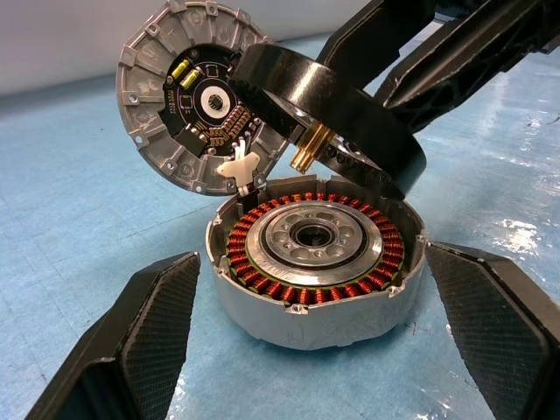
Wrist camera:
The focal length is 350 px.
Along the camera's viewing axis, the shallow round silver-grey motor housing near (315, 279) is 13.2 centimetres out.
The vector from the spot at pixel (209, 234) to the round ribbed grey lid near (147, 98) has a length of 6.4 centimetres.
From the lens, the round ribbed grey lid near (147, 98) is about 14.5 centimetres away.
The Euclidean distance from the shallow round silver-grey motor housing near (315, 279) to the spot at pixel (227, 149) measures 8.3 centimetres.
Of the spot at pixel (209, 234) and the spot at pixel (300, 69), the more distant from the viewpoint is the spot at pixel (209, 234).
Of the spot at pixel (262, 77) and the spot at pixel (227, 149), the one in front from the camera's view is the spot at pixel (262, 77).
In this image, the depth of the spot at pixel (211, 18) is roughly 15.8 centimetres.
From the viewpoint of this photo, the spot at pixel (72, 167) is 27.9 centimetres away.
